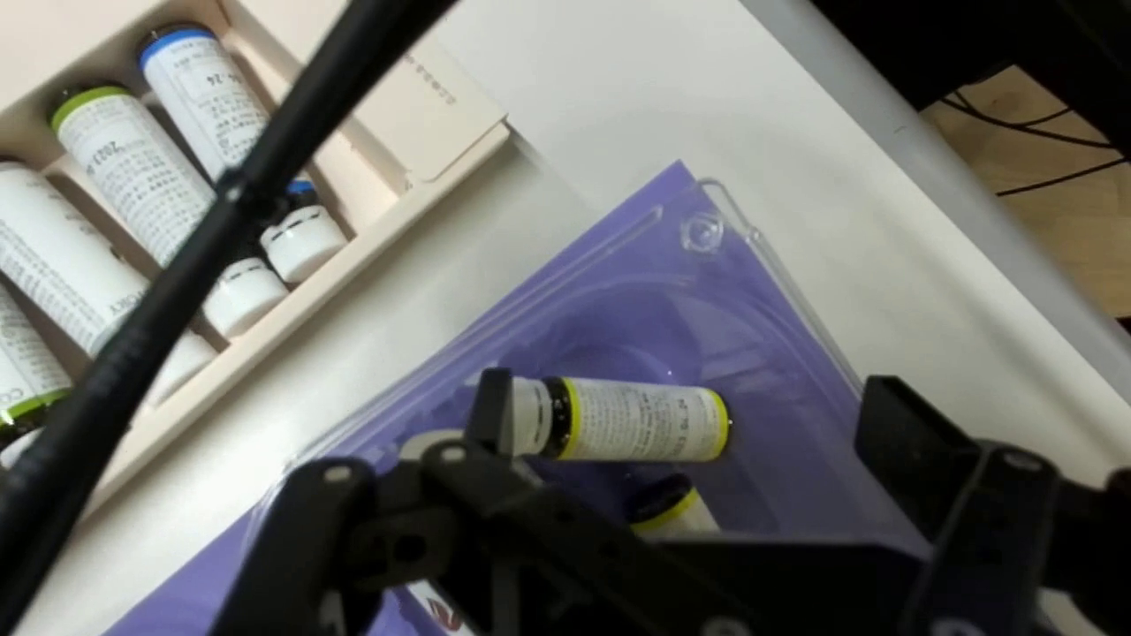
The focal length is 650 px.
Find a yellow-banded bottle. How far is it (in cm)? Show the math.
Position in the image: (645, 420)
Edges: (620, 461), (622, 382)
Span in the image = sqrt((622 - 620)^2 + (461 - 382)^2) = 79 px
Real span ≈ 2.3 cm
Distance from the camera = focal length * real span / span in the image = 650 * 2.3 / 79 = 18.9 cm
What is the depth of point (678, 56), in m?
0.24
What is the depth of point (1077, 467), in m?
0.26
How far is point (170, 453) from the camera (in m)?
0.19
